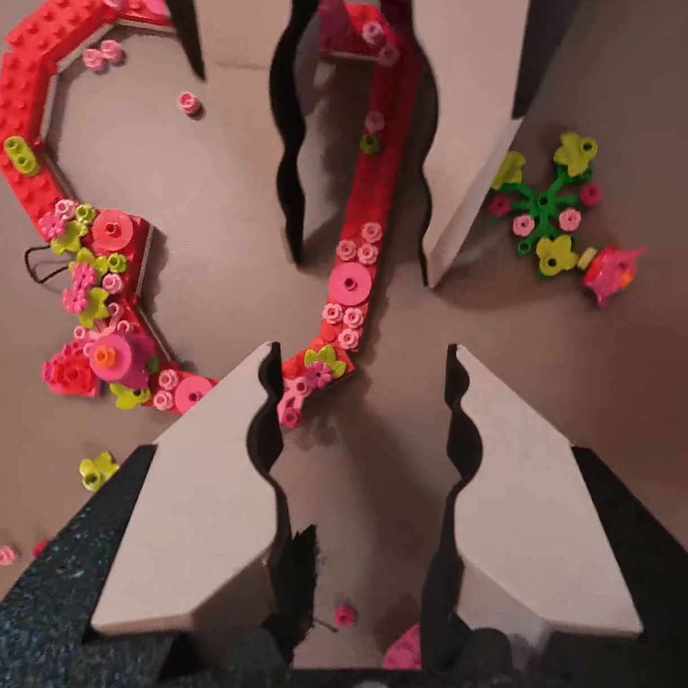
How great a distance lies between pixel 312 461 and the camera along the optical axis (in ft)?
0.574

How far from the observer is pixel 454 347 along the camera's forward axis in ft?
0.453

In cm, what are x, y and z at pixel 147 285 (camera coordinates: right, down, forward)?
(-7.9, -2.2, 19.4)

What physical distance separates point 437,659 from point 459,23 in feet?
0.628

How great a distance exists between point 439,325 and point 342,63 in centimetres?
11.0

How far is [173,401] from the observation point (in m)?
0.174

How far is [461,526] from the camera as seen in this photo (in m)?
0.072

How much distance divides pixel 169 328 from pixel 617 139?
187 mm

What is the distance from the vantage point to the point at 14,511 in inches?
7.50

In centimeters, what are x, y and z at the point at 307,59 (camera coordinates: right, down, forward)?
(-1.1, -9.3, 16.4)

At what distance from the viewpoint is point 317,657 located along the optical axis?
164 mm

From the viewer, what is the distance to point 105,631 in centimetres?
5.8

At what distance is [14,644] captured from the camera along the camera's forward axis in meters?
0.057

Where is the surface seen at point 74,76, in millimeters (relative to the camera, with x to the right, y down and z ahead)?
(-111, -109, 211)

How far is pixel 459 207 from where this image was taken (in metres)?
0.138
